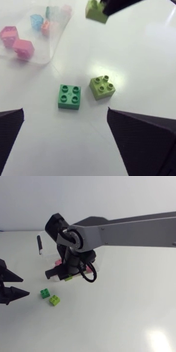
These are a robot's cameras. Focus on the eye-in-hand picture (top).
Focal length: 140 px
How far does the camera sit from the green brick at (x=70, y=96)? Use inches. 7.8 inches
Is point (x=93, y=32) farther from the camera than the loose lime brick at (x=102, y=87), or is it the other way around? point (x=93, y=32)
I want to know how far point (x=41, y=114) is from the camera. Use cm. 19.4 centimeters
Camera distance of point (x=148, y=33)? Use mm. 357 millimeters
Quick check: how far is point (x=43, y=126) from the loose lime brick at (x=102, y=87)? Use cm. 10.7 centimeters
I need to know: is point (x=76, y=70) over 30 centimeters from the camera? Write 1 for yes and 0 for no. 0
